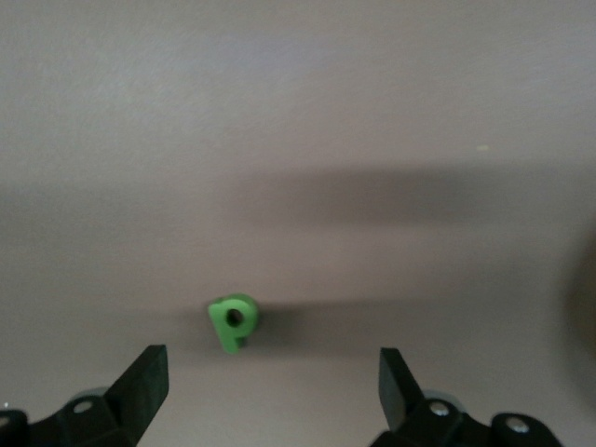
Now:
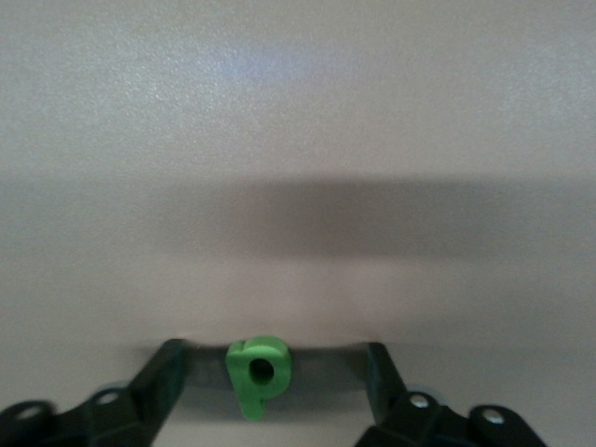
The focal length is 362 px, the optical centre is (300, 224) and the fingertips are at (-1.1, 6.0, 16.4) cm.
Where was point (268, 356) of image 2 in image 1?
[240, 307]
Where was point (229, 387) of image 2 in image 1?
[214, 332]
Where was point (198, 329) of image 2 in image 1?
[189, 290]
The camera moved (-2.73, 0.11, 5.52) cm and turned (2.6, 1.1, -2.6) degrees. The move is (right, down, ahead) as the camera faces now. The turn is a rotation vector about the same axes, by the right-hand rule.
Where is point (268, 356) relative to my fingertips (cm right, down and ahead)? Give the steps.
In image 1: (240, 307)
Lens distortion: small
Without the rotation = (240, 307) rotated by (-2.6, -1.1, 2.6) degrees = (228, 322)
Parallax in x = 228 − 268 = -40 px
Pixels from centre = 228 − 300 = -72 px
Depth = (focal length × move right − pixels from centre × move ahead) ÷ parallax = (362 × (-2.73) − (-72) × 5.52) ÷ (-40) = (-988.26 − (-397.44)) ÷ (-40) = -590.82 ÷ (-40) = 14.8 cm
Right of the camera = (x − centre x) × depth ÷ focal length = (268 − 300) × 14.8 ÷ 362 = -1.3 cm
Down from the camera = (y − centre y) × depth ÷ focal length = (356 − 224) × 14.8 ÷ 362 = 5.4 cm
From the fingertips = (right, down, depth) − fingertips = (-1.3, 5.4, 14.8) − (-1.1, 6.0, 16.4) = (-0.2, -0.6, -1.6) cm
Between the fingers? yes
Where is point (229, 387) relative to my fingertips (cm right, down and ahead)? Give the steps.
In image 1: (214, 332)
Lens distortion: small
Without the rotation = (214, 332) rotated by (-2.6, -1.1, 2.6) degrees = (200, 346)
Parallax in y = 346 − 387 = -41 px
Pixels from centre = 346 − 224 = 122 px
Depth = (focal length × move down − pixels from centre × move ahead) ÷ parallax = (362 × 0.11 − 122 × 5.52) ÷ (-41) = (39.82 − 673.44) ÷ (-41) = -633.62 ÷ (-41) = 15.5 cm
Right of the camera = (x − centre x) × depth ÷ focal length = (229 − 300) × 15.5 ÷ 362 = -3.0 cm
Down from the camera = (y − centre y) × depth ÷ focal length = (387 − 224) × 15.5 ÷ 362 = 7.0 cm
From the fingertips = (right, down, depth) − fingertips = (-3.0, 7.0, 15.5) − (-1.1, 6.0, 16.4) = (-1.9, 1.0, -0.9) cm
Between the fingers? yes
